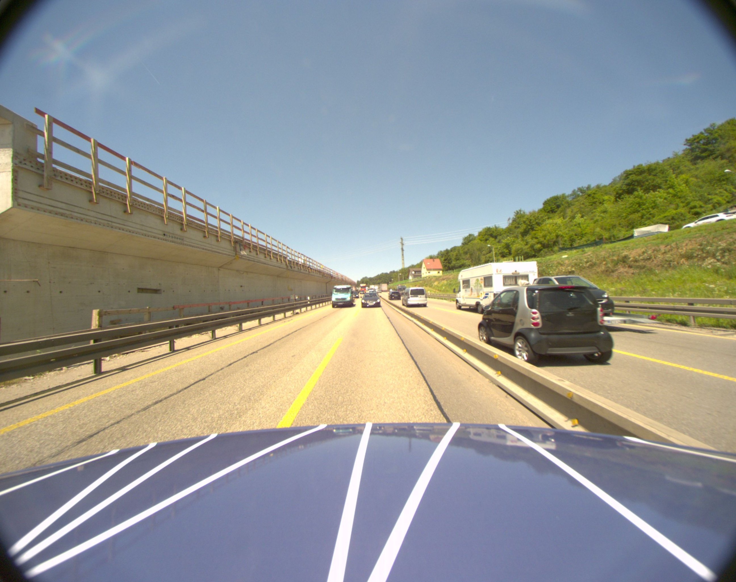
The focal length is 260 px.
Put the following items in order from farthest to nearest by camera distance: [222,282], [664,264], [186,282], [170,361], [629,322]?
[664,264]
[222,282]
[186,282]
[170,361]
[629,322]

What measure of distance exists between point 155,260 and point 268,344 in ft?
24.8

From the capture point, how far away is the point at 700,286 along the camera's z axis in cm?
1907

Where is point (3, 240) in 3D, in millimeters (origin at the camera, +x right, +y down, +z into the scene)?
(-9554, -1379, 6745)

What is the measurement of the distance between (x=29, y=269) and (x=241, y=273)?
11980 millimetres

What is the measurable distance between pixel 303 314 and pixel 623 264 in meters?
33.5

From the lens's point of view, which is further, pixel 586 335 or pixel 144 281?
pixel 144 281

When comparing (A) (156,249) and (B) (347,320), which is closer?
(A) (156,249)

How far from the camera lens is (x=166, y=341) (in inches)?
274

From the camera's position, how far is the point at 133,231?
9.38 m

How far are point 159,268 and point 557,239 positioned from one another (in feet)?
240

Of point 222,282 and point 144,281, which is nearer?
point 144,281

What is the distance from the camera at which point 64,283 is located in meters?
8.19

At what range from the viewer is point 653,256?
25.6 m

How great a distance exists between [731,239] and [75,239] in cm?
4148

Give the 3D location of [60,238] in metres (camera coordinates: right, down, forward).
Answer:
(-9.18, -1.63, 7.67)

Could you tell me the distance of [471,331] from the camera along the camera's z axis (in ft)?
32.5

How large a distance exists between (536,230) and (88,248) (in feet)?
289

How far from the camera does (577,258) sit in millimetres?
34946

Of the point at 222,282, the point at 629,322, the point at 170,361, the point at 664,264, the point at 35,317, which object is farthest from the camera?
the point at 664,264

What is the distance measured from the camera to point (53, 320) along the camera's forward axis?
7.84m

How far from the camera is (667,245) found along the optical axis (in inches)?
1022

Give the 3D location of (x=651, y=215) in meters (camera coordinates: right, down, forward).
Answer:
(51.97, -14.41, 47.67)
